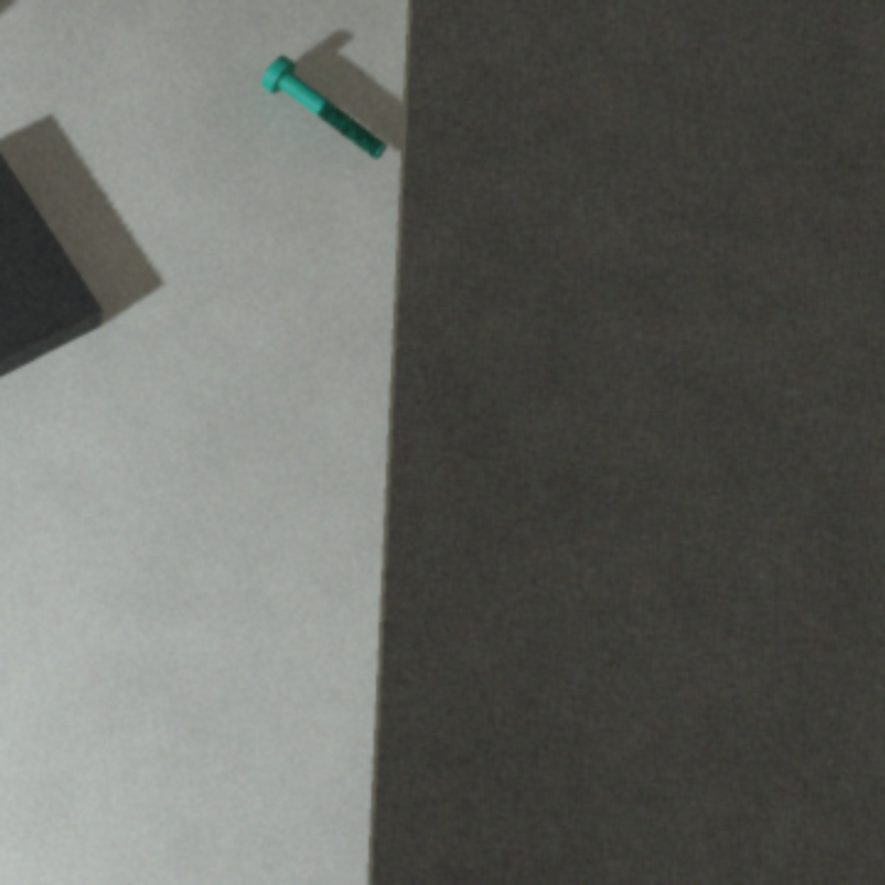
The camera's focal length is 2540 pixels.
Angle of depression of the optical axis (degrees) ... 64
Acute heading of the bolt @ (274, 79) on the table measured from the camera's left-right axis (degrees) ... 38
